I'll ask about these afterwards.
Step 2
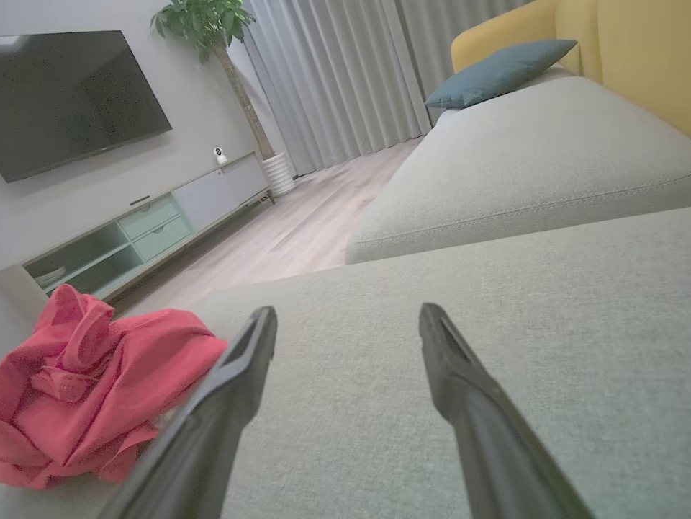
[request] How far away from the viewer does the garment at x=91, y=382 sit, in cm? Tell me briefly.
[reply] I'd say 26.1 cm.
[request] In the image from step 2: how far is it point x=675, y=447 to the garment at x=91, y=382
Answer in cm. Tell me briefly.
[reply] I get 35.3 cm.
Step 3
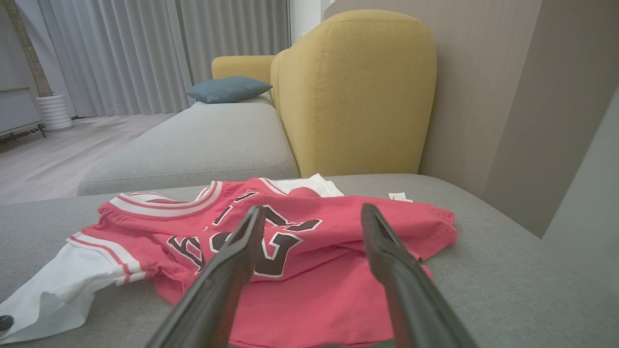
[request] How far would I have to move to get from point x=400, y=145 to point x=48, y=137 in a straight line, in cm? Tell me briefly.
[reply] Straight line: 335.5 cm.
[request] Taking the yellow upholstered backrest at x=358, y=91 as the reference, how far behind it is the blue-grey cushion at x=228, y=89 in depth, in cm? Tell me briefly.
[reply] By about 104.6 cm.
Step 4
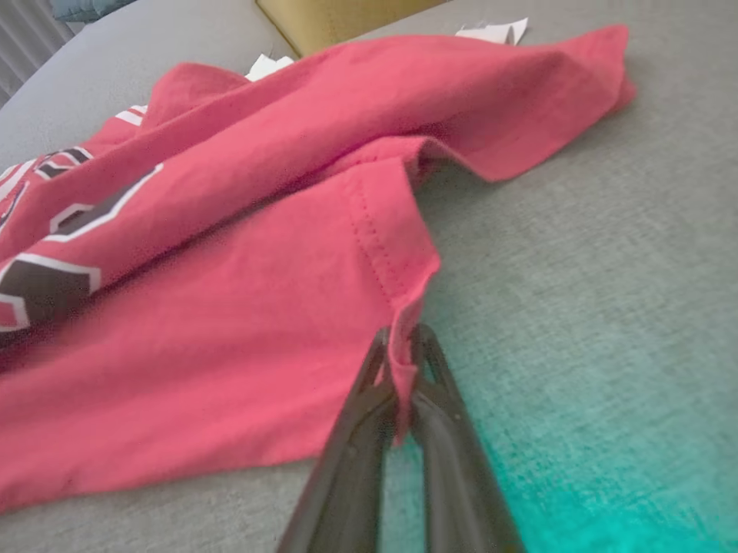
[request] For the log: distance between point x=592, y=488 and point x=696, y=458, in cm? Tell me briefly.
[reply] I'd say 2.2 cm.
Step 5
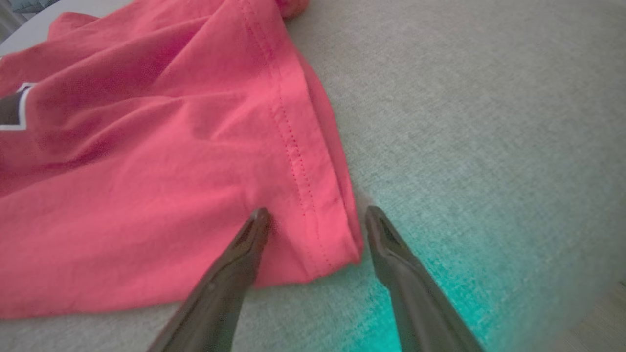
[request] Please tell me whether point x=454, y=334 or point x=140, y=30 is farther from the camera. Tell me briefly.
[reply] My answer is point x=140, y=30.
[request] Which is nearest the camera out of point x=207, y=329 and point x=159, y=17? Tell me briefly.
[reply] Should be point x=207, y=329.
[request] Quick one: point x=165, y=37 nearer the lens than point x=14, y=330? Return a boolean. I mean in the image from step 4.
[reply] false
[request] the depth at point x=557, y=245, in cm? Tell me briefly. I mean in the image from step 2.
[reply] The depth is 30.5 cm.
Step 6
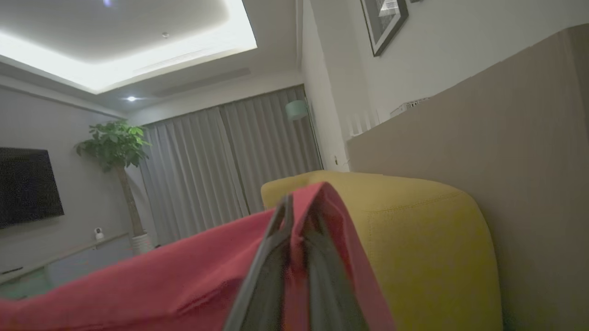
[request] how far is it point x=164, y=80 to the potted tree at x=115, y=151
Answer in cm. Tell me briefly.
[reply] Around 117.8 cm.
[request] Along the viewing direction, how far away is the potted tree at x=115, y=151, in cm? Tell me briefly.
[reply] It's roughly 290.3 cm from the lens.
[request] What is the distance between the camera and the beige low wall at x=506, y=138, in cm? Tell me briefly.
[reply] Roughly 42.2 cm.
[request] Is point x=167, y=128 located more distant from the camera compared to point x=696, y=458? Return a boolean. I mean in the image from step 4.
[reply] true
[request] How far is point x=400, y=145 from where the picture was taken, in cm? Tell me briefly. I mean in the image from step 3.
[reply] Roughly 57.2 cm.
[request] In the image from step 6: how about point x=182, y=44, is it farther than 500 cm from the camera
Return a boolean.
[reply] false
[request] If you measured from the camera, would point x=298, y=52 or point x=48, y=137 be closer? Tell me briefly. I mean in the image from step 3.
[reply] That would be point x=298, y=52.
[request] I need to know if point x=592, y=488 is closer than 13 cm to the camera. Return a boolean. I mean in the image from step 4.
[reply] true
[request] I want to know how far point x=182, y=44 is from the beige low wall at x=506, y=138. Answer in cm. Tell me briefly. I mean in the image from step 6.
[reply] 330.4 cm or so.
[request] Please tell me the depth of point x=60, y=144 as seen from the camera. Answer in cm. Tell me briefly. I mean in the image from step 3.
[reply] Depth: 202.6 cm.
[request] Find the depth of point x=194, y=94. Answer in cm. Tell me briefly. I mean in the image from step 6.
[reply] 371.2 cm.
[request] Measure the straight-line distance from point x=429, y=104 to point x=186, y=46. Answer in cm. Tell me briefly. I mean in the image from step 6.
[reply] 310.0 cm
